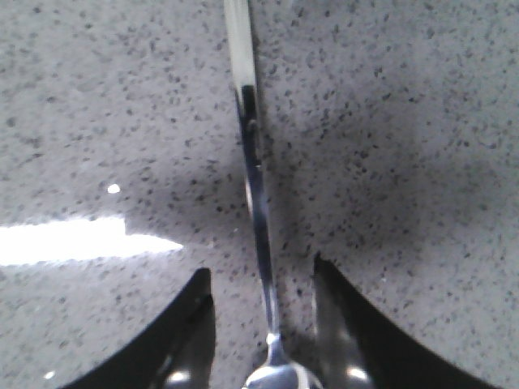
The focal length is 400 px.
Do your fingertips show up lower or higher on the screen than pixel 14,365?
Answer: higher
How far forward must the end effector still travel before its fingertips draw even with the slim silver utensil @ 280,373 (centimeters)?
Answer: 3.1
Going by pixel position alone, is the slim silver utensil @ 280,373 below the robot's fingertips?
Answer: yes
